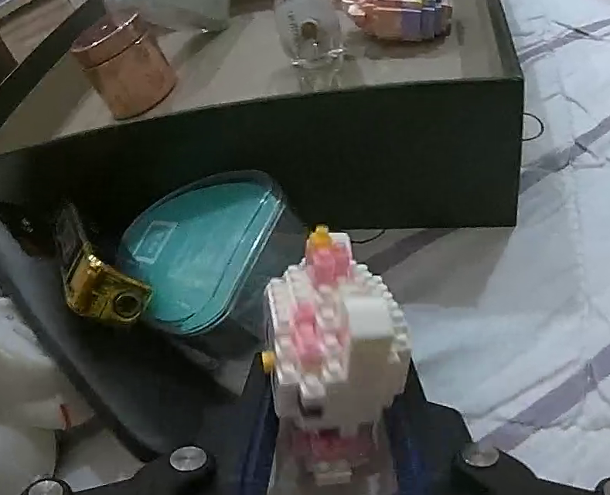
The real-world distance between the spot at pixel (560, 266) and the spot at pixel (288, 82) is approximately 163 mm.
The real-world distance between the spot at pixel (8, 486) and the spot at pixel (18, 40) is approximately 1295 mm.
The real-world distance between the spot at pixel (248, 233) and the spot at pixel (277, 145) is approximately 30 mm.
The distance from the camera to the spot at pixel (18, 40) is 1025 mm.
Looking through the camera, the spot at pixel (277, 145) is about 138 mm away.
